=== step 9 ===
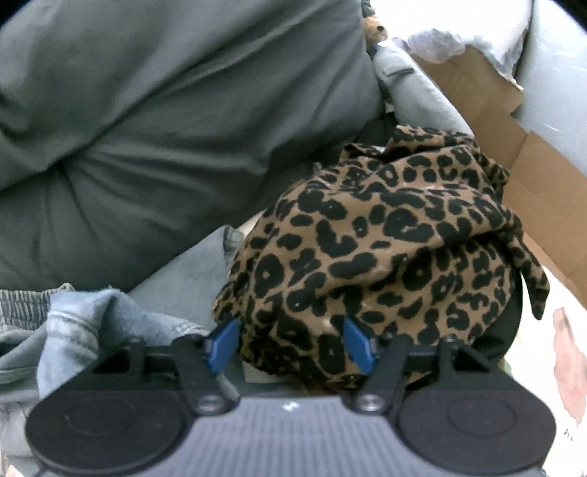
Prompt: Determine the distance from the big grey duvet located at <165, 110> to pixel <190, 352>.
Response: Looks like 21.0 cm.

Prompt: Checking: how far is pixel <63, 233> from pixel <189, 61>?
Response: The distance is about 19.2 cm.

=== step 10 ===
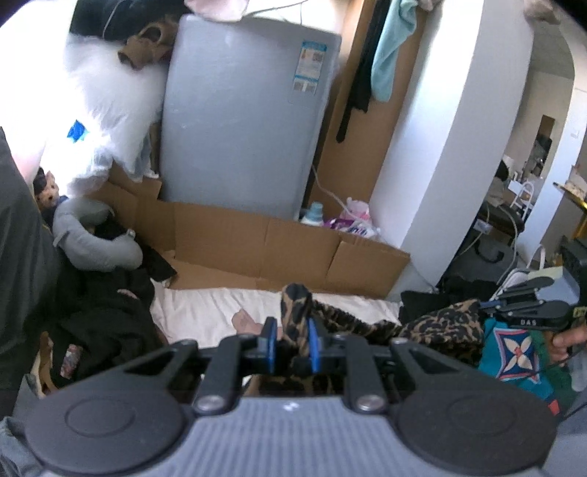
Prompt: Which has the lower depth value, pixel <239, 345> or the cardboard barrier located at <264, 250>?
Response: Closer: pixel <239, 345>

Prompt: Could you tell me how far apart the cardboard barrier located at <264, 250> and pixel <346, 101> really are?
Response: Approximately 55.8 cm.

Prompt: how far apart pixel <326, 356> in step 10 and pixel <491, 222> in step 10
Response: I get 107.1 cm.

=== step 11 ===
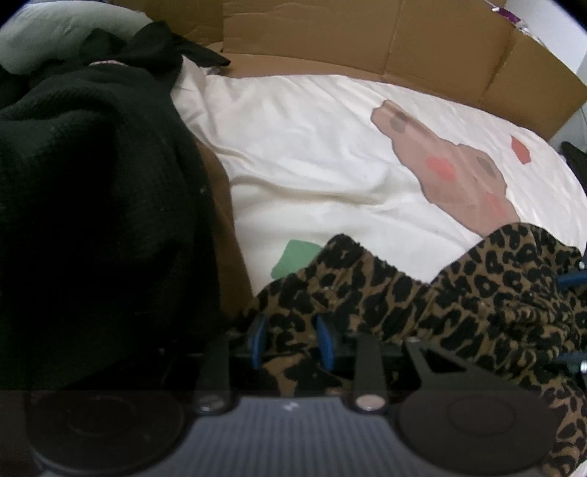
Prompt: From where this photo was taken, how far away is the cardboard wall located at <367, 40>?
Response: Somewhere near 34.2 cm.

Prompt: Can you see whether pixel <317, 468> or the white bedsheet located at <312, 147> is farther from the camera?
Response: The farther one is the white bedsheet located at <312, 147>.

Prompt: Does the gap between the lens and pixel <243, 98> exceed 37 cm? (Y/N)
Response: N

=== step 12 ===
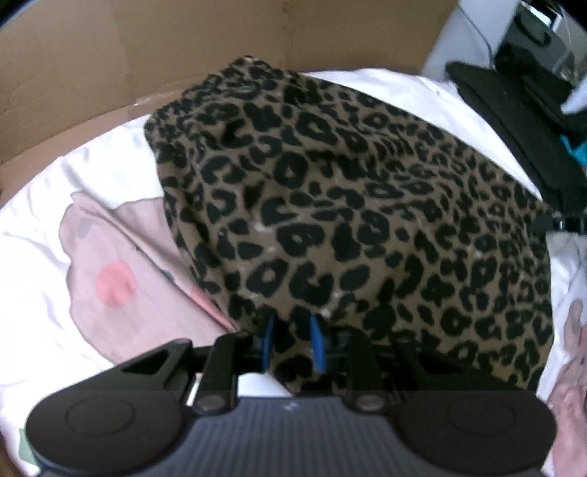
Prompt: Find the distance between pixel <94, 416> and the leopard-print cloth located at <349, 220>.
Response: They're about 17.8 cm apart.

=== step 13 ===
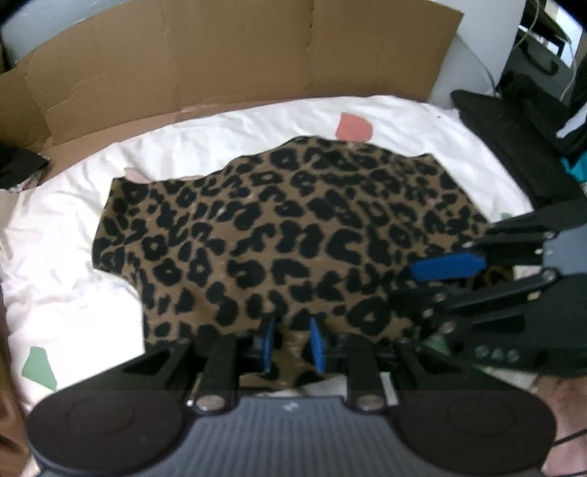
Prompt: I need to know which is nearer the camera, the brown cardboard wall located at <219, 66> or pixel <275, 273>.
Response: Pixel <275, 273> is closest.

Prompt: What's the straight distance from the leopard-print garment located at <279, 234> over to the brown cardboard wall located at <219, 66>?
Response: Approximately 32.1 cm.

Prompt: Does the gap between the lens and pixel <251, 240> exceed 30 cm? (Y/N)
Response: N

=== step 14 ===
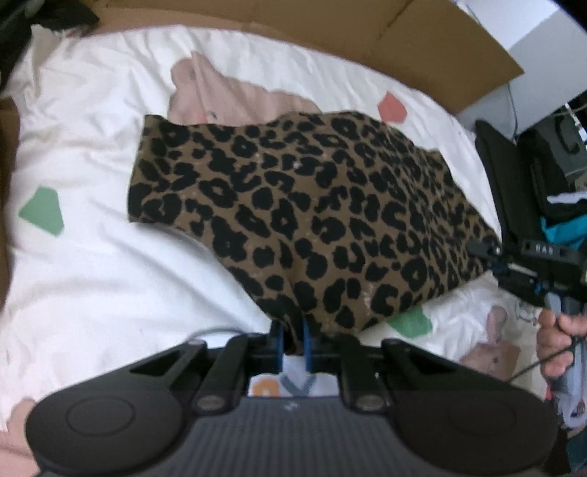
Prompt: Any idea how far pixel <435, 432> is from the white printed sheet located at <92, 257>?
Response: I'd say 20.8 cm.

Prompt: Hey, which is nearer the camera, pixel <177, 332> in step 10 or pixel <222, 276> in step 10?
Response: Pixel <177, 332> in step 10 sits closer.

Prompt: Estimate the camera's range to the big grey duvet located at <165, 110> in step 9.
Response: Roughly 19.8 cm.

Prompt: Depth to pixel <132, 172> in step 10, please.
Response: About 59.4 cm.

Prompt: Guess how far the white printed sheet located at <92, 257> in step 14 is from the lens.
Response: Roughly 15.2 cm from the viewpoint.

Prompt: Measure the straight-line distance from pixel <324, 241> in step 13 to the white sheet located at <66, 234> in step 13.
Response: That's roughly 26.9 cm.

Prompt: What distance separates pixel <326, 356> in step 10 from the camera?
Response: Pixel <326, 356> in step 10 sits about 9.5 cm away.

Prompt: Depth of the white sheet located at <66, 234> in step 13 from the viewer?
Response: The depth is 21.4 cm.

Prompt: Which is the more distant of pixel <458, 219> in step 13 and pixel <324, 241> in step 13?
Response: Pixel <458, 219> in step 13 is more distant.

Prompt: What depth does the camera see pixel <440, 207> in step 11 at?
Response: It's 22.2 cm away.

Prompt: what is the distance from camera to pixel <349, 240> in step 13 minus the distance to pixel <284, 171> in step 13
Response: Estimated -2.8 cm.

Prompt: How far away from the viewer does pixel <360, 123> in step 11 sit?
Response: 27.0 cm.

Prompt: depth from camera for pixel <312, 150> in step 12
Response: The camera is 20.4 cm from pixel <312, 150> in step 12.

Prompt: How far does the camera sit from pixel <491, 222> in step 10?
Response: I'd estimate 84.9 cm.

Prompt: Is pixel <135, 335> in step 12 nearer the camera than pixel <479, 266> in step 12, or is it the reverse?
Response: Pixel <135, 335> in step 12, I think.

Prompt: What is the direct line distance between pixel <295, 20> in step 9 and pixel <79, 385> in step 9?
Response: They're about 30.6 cm apart.

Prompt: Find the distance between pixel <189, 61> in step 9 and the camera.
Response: Close to 17.7 cm.

